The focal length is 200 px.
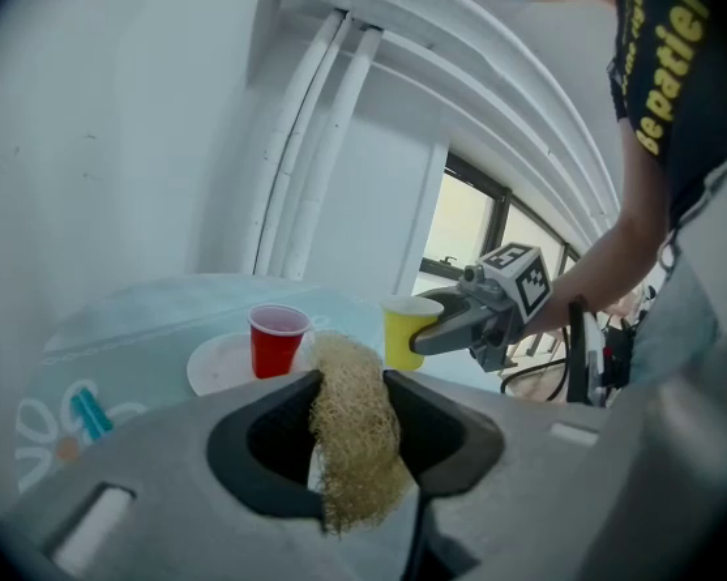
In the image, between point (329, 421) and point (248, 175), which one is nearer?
point (329, 421)

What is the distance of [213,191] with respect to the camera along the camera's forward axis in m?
0.698

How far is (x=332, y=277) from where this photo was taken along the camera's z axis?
39.46 inches

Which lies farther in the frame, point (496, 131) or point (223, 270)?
point (496, 131)

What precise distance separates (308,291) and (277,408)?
57.7 centimetres

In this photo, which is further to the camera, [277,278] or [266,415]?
[277,278]

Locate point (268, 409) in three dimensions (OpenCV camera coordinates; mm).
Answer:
(-35, 46, 64)

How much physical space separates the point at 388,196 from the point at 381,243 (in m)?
0.254

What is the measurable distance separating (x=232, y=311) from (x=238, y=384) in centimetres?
20.6

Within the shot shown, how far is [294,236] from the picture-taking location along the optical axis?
2.220 feet

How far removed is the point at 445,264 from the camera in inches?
61.36

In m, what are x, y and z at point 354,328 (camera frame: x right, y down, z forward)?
(-0.021, 0.090, 0.461)

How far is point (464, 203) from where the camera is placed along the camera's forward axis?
4.840 feet

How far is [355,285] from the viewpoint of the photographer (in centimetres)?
105.6

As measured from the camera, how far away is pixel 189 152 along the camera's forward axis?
454mm

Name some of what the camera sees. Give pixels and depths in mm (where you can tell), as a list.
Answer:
- red cup (276, 340): 191 mm
- white plate (219, 366): 203 mm
- yellow cup (407, 332): 205 mm
- tan loofah scrubber (356, 431): 84 mm
- blue toothbrush-like stick (88, 411)

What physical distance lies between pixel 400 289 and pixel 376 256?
24.1 centimetres

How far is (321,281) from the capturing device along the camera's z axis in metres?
0.992
